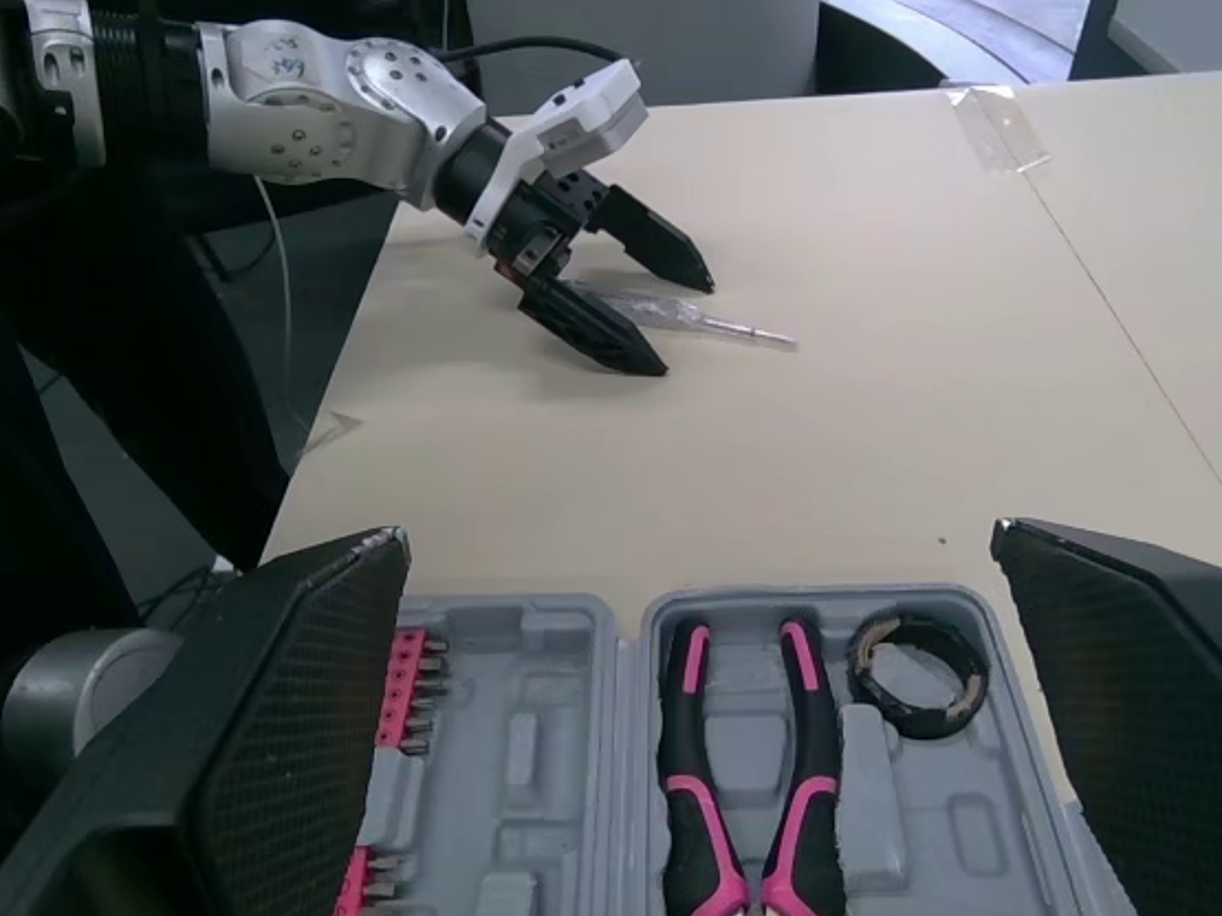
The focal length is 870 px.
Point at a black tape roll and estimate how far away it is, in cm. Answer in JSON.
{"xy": [934, 637], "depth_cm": 29.5}
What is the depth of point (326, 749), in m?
0.075
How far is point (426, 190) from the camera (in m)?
0.427
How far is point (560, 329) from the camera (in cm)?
42.6
